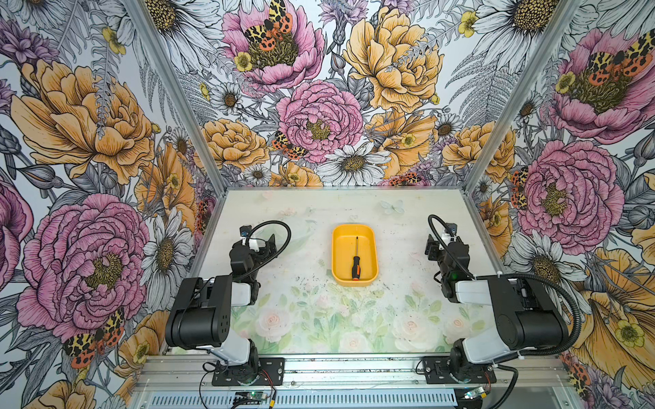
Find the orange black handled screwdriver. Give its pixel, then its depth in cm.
(356, 269), 93.1 cm
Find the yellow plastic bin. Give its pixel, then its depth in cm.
(343, 236), 103.5 cm
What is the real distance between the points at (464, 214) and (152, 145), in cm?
122.8
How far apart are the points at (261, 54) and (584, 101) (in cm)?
94.4
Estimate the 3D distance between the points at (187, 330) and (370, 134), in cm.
90.0
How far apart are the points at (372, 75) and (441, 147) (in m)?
0.440
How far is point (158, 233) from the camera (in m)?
0.828
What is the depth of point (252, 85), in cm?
91.3
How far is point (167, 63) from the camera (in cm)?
82.9
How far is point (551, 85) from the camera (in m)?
0.805
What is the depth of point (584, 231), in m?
0.704
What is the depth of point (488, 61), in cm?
85.8
